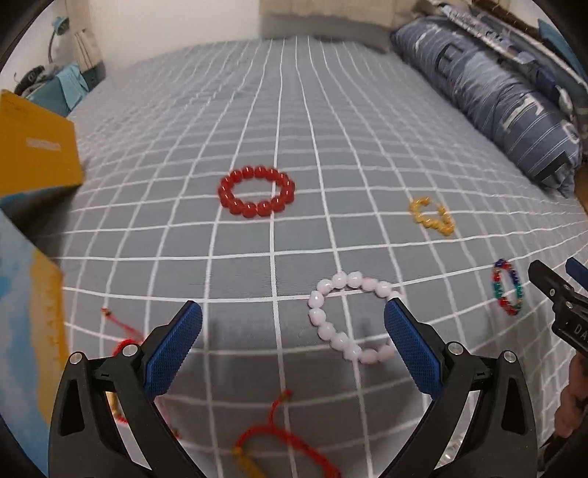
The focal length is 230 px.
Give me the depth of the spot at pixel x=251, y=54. 595 mm
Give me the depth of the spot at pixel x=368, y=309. 155 mm
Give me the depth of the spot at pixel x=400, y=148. 292 mm
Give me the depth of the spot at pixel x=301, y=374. 129 mm
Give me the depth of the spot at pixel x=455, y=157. 298 mm
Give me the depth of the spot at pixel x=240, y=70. 524 mm
